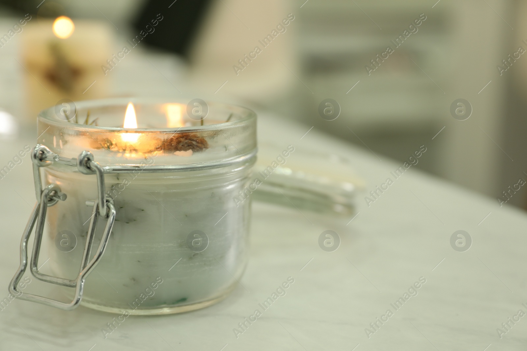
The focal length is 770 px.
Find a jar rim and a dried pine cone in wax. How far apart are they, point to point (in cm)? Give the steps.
Jar rim: pixel (150, 139), depth ≈ 31.6 cm
Dried pine cone in wax: pixel (185, 142), depth ≈ 32.0 cm
Difference in the image plane ≈ 1.4 cm
Depth difference = 32.0 − 31.6 = 0.4 cm
Distance = √(difference in the image plane² + depth difference²) = √(1.4² + 0.4²) = 1.5 cm
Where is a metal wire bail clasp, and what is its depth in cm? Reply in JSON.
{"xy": [41, 217], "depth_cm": 33.1}
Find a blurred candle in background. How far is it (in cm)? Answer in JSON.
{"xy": [64, 62], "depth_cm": 61.7}
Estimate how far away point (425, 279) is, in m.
0.387
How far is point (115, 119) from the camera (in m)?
0.388
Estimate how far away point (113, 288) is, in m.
0.327
